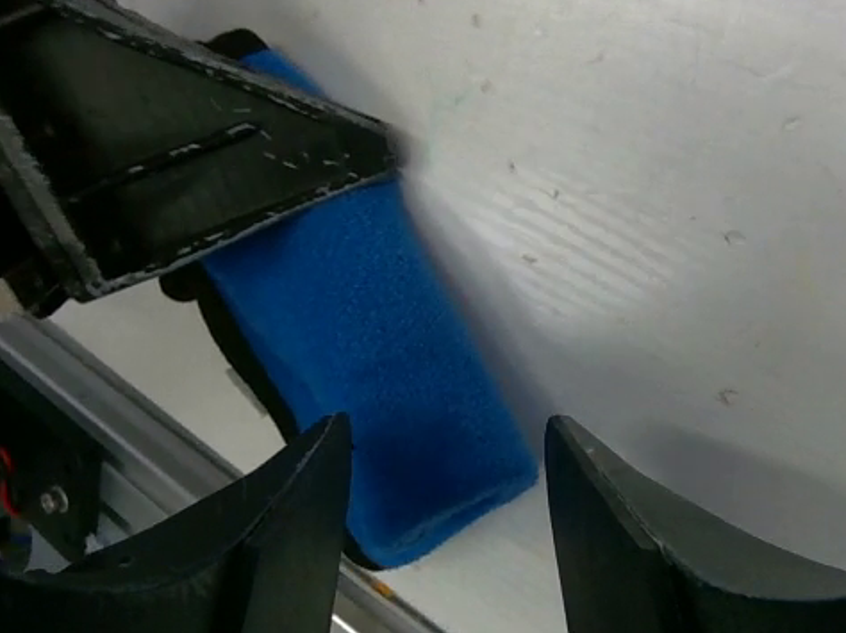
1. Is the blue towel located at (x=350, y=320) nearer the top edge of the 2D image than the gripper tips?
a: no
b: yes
b: yes
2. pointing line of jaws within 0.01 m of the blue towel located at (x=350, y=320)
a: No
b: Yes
a: No
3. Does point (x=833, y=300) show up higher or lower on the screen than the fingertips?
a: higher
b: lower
a: higher
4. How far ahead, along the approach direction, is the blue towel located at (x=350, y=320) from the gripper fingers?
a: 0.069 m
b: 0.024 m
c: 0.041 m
c: 0.041 m
